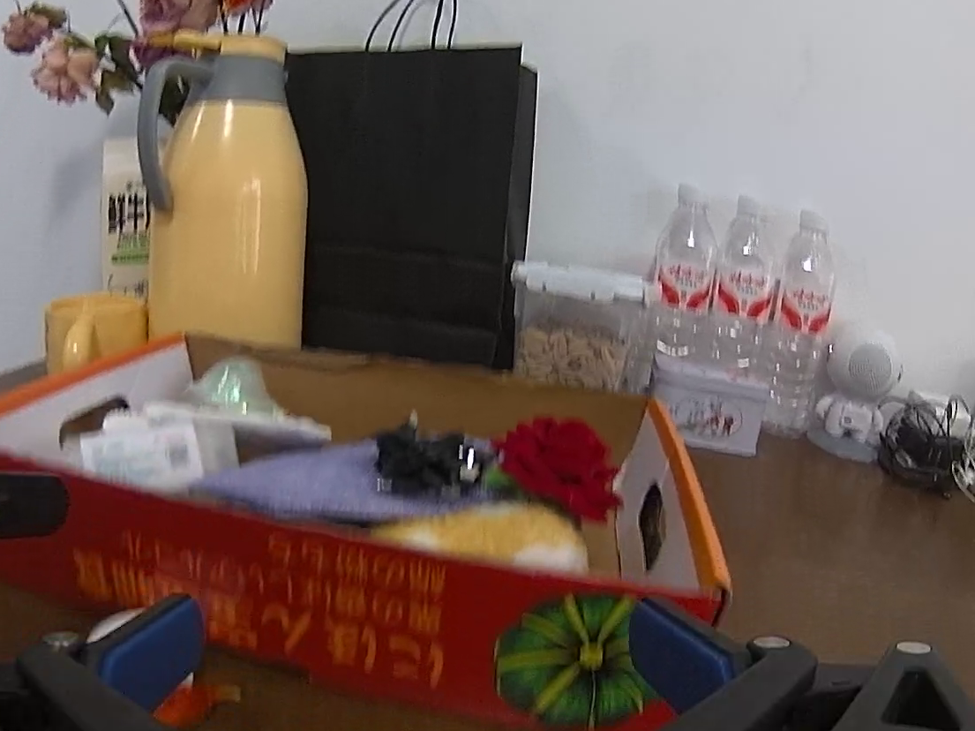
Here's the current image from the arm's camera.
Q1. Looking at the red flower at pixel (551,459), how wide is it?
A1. 5.0 cm

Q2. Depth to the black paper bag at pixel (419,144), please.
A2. 55.9 cm

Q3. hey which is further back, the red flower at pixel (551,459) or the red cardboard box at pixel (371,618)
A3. the red flower

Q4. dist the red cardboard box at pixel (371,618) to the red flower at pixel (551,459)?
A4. 9.7 cm

